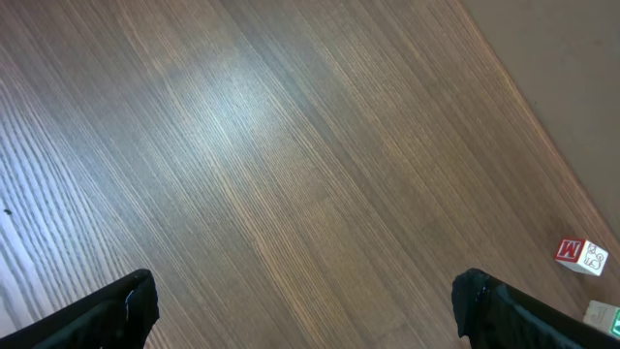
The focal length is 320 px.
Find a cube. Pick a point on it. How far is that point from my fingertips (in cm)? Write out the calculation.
Where the fingertips would meet: pixel (308, 286), depth ≈ 9.5 cm
Cube: pixel (579, 255), depth ≈ 34.8 cm
Forward = object depth - fingertip depth = 34.8 - 9.5 = 25.3 cm
Right of the fingertips ≈ 30.1 cm
Down from the fingertips ≈ 5.6 cm
Total distance = sqrt(forward^2 + right^2 + down^2) = sqrt(25.3^2 + 30.1^2 + 5.6^2) = 39.7 cm
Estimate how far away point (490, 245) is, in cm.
36.9
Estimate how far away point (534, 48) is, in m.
0.410
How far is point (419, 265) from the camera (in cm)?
35.6
